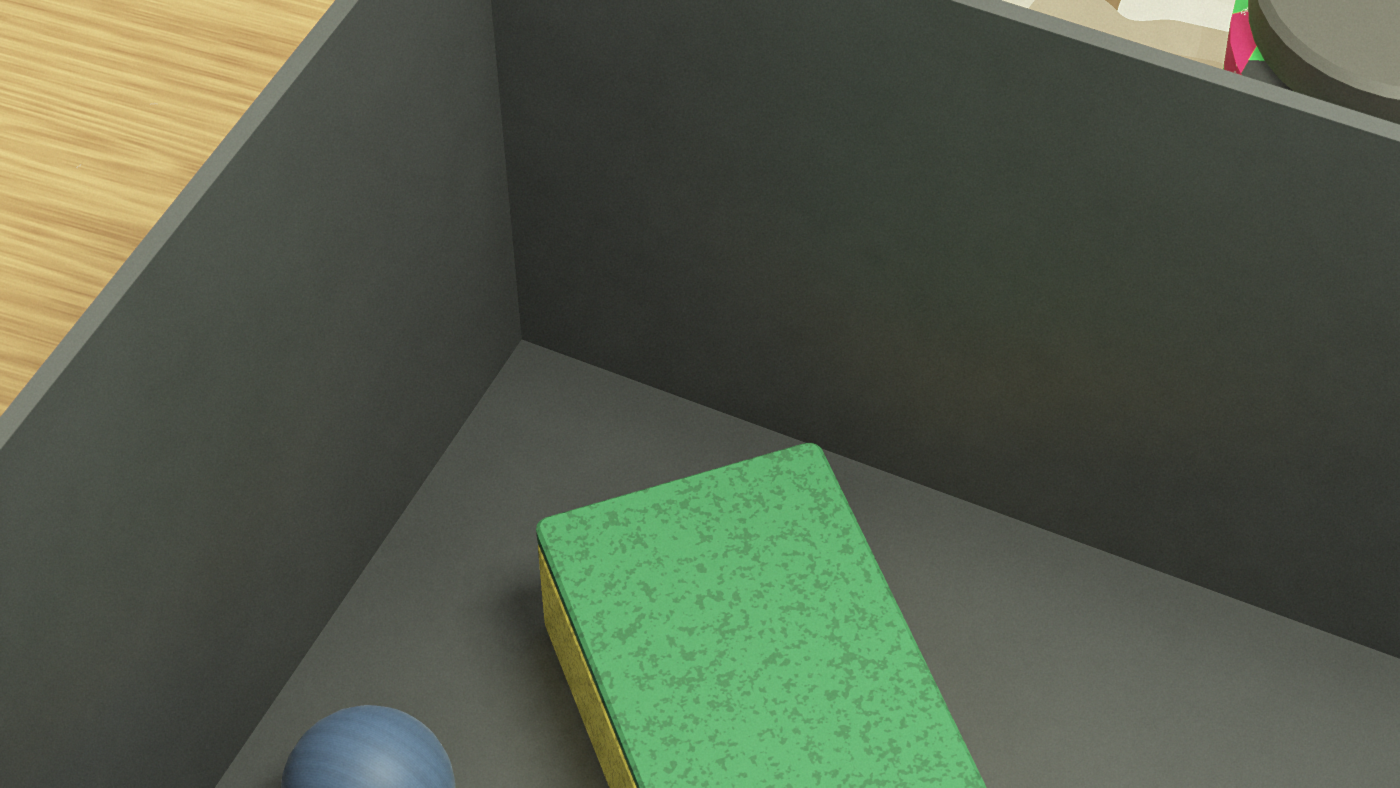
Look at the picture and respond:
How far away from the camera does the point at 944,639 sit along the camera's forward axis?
0.783m

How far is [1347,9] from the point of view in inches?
28.72

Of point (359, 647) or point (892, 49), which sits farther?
point (359, 647)

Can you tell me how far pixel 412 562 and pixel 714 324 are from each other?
0.315 feet

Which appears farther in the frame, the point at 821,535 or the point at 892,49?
the point at 821,535

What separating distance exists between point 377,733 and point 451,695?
2.16 inches

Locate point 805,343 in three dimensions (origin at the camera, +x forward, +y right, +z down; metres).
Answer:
(0.793, 0.026, -0.012)

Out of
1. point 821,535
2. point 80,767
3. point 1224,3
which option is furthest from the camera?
point 1224,3

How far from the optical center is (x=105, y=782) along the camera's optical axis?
27.66 inches

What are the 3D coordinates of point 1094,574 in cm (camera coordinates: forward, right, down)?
(79.5, 9.7, 4.5)

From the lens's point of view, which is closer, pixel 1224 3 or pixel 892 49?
pixel 892 49

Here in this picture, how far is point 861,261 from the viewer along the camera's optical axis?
2.497ft

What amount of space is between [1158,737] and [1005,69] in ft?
0.566

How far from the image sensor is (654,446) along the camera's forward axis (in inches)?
32.40

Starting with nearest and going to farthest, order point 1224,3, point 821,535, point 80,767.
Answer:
point 80,767, point 821,535, point 1224,3

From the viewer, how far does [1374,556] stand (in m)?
0.754

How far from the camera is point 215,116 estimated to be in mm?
906

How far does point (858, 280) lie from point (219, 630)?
172 millimetres

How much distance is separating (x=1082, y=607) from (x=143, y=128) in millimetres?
303

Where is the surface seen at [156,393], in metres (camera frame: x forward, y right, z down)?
(0.663, -0.112, 0.000)

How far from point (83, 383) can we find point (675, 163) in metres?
0.184

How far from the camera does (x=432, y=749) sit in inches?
28.62

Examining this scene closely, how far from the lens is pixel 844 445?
81.6 cm
